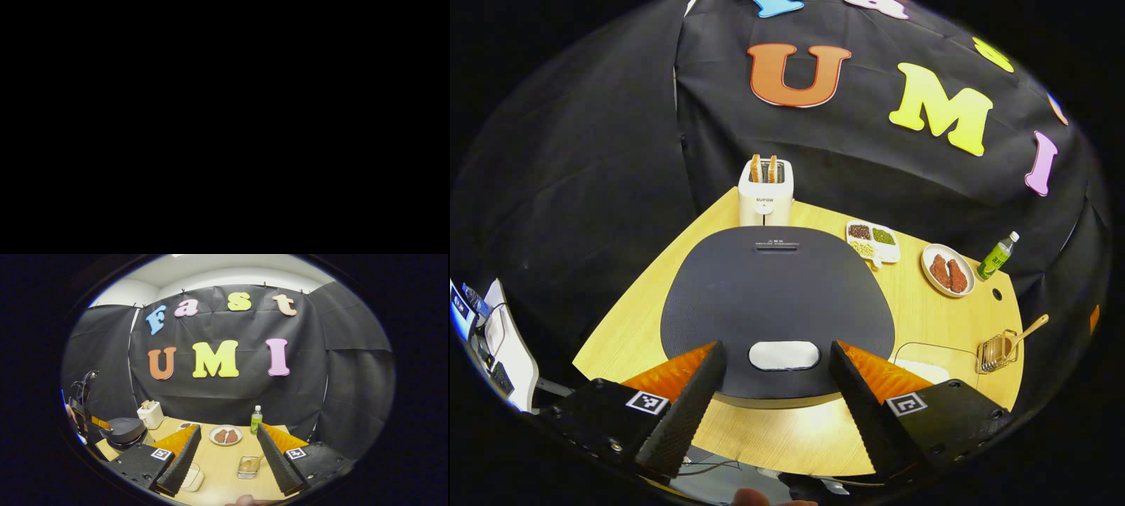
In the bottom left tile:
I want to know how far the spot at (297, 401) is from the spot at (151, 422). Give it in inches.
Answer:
41.9 in
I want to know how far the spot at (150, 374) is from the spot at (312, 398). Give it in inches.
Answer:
55.5 in
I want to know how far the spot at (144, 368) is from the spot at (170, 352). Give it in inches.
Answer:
13.0 in
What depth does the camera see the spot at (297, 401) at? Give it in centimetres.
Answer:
72.5 cm
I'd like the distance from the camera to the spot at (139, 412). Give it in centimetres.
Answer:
55.0 cm
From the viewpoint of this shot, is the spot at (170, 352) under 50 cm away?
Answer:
no
